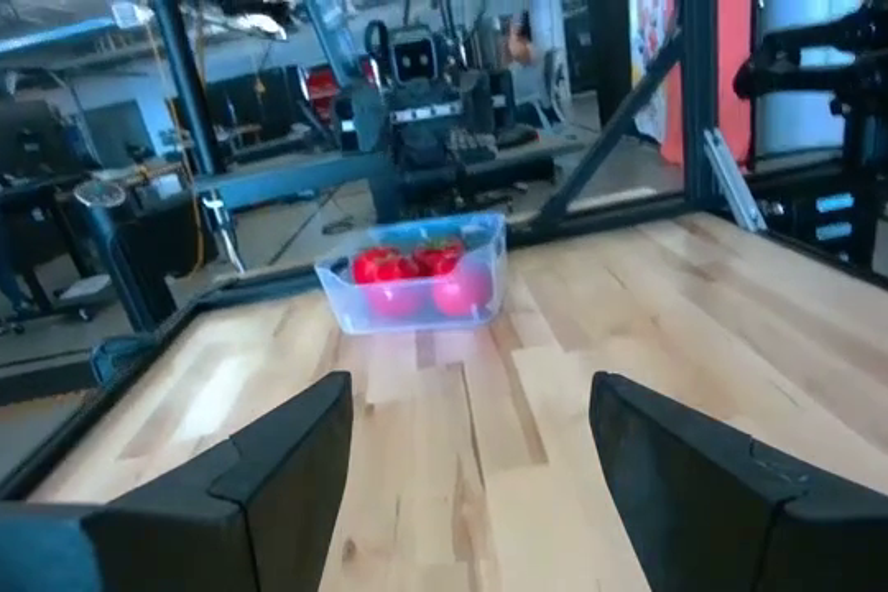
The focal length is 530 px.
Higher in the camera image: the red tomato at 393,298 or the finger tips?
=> the red tomato at 393,298
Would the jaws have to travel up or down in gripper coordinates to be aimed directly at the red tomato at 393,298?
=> down
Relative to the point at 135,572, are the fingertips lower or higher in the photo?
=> higher
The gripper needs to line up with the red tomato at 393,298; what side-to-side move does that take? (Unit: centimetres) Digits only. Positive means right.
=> -4.4
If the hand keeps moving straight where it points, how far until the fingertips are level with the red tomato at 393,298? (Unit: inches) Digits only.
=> 16.8
